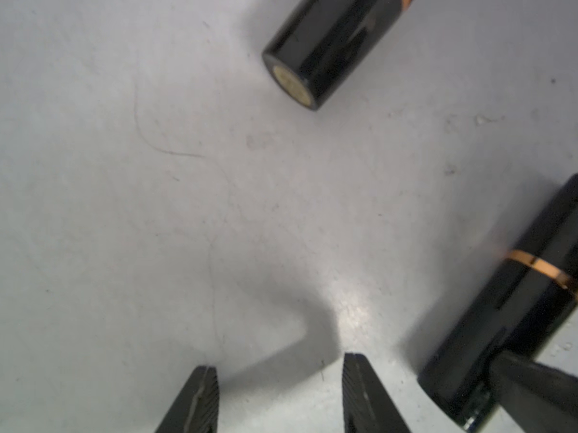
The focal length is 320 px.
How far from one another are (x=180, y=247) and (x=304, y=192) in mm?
37

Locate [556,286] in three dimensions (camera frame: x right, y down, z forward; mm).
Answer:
(74, 18, 99)

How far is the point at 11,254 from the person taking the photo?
7.6 centimetres

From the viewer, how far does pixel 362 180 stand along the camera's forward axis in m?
0.093

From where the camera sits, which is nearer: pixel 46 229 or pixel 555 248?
pixel 46 229

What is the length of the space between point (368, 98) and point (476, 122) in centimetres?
3.4

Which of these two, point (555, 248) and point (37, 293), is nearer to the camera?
point (37, 293)

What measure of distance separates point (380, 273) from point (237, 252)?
0.142 feet

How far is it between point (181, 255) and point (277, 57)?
0.173 ft

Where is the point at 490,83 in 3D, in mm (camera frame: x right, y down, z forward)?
(57, -36, 96)

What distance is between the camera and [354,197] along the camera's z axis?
9.4cm

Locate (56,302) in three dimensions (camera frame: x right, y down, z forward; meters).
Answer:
(-0.060, 0.021, 0.081)

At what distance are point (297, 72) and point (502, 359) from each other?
94 mm

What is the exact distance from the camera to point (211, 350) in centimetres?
9.3

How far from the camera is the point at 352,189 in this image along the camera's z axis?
3.67 inches

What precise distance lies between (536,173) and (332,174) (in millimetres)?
65

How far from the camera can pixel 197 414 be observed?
7.3 cm

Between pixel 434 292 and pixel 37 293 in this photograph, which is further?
pixel 434 292

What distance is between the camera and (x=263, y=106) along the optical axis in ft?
0.272

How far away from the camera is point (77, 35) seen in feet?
0.227

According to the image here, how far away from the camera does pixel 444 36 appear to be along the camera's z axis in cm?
9.0
